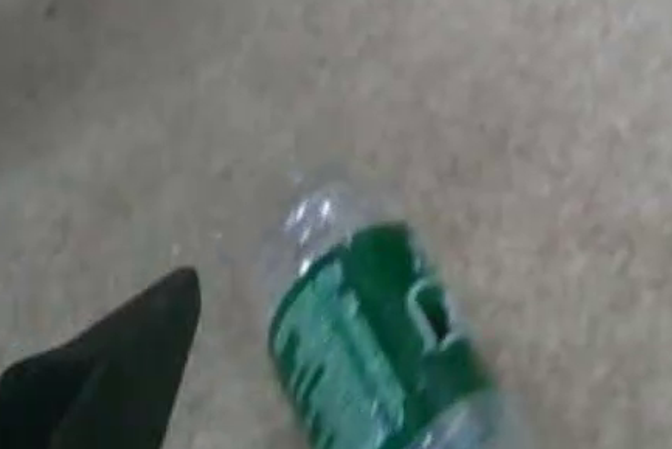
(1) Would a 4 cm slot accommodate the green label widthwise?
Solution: No.
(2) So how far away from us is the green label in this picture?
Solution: About 22.4 cm.
